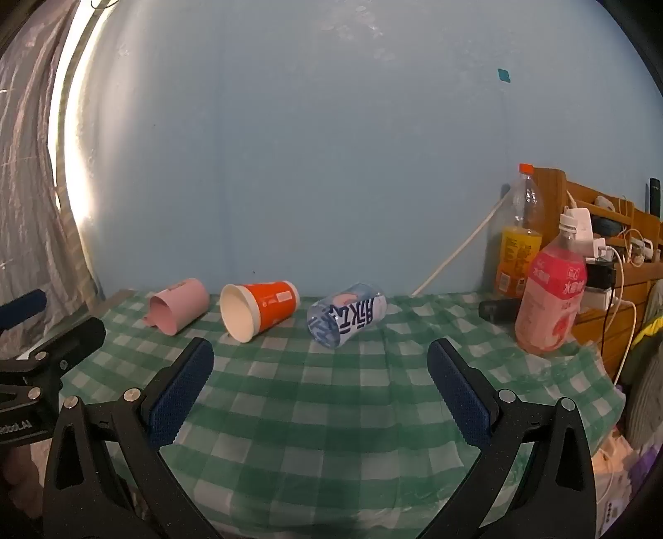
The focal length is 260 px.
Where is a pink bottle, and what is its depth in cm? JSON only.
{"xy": [537, 315], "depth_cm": 25.0}
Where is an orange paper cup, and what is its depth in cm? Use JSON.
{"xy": [249, 307], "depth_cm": 33.3}
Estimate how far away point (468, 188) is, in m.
0.41
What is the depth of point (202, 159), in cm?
43.5
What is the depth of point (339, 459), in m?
0.18
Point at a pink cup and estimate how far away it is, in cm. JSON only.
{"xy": [180, 304], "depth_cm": 36.6}
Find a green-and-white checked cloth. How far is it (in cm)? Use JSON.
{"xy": [298, 438], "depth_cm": 20.6}
